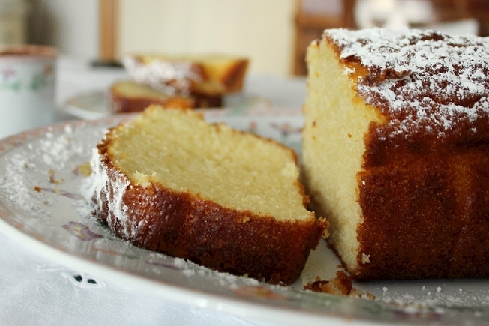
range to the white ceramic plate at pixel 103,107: 51.4 centimetres
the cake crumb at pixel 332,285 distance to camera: 29.7 centimetres
